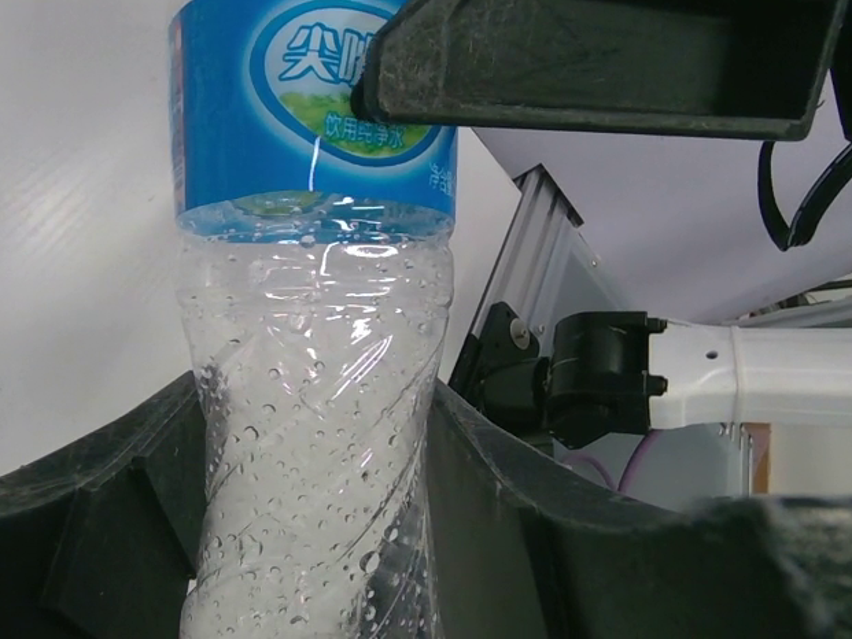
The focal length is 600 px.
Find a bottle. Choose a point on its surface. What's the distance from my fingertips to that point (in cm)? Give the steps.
Where the fingertips would meet: pixel (318, 383), depth ≈ 14.9 cm
Bottle: pixel (314, 189), depth ≈ 10.4 cm
Forward = object depth − fingertip depth = 10.4 − 14.9 = -4.5 cm
Right of the fingertips ≈ 0.1 cm
Down from the fingertips ≈ -3.9 cm
Distance = √(forward² + right² + down²) = √((-4.5)² + 0.1² + (-3.9)²) = 6.0 cm
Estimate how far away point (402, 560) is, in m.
0.118
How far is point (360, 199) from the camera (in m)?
0.107
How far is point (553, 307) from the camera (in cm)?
63.4
